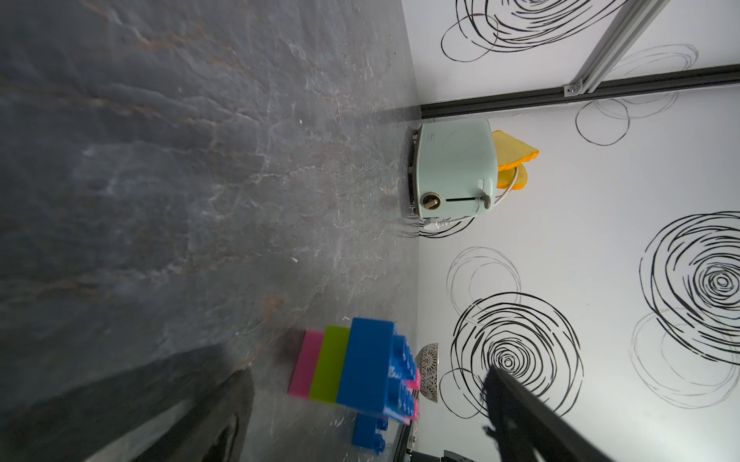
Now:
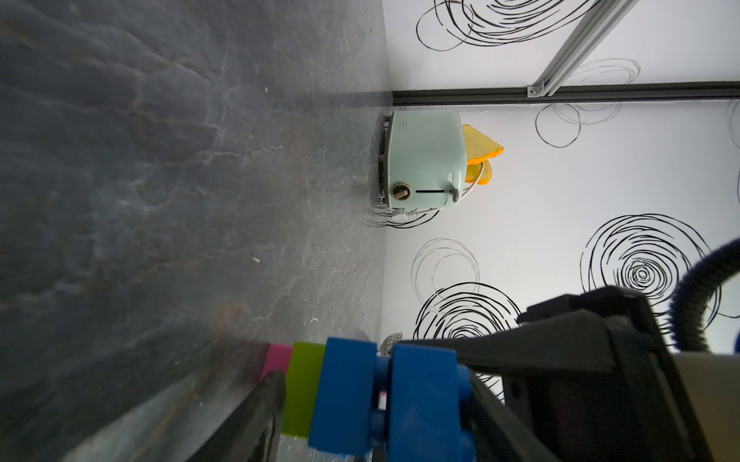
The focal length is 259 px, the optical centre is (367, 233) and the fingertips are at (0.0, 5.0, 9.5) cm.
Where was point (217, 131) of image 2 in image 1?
[264, 158]
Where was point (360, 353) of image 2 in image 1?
[381, 331]
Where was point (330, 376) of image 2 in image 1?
[352, 351]
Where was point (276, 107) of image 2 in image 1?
[309, 135]
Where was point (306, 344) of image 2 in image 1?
[335, 328]
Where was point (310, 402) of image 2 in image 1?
[337, 374]
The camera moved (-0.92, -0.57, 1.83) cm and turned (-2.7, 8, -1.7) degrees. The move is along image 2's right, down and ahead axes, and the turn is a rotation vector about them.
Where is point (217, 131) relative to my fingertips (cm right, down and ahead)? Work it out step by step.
Match in image 1: (264, 158)
Lens distortion: small
With the camera's turn undone = (264, 158) rotated by (2.7, -8, 1.7) degrees = (220, 135)
Parallax in y = 135 - 131 = 4 px, too small to triangulate
Depth by eye ≈ 8.9 cm
Right of the camera ≈ -5.2 cm
Down from the camera ≈ -3.3 cm
From the fingertips = (right, down, depth) - fingertips = (-5.2, -3.3, 8.9) - (0.0, 5.0, 9.5) = (-5.2, -8.3, -0.6) cm
Between the fingers? no
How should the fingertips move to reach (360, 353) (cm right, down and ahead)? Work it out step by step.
Match in image 1: (381, 331)
Lens distortion: small
With the camera's turn undone = (381, 331) rotated by (2.7, -8, 1.7) degrees = (342, 317)
Parallax in y = 317 - 353 = -36 px
Pixels from centre = 317 - 233 = 84 px
Depth = (focal length * move down - pixels from centre * move ahead) / parallax = (259 * (-0.57) - 84 * 1.83) / (-36) = (-147.63 - 153.72) / (-36) = -301.35 / (-36) = 8.4 cm
Right of the camera ≈ -0.2 cm
Down from the camera ≈ 3.6 cm
From the fingertips = (right, down, depth) - fingertips = (-0.2, 3.6, 8.4) - (0.0, 5.0, 9.5) = (-0.2, -1.4, -1.1) cm
Between the fingers? maybe
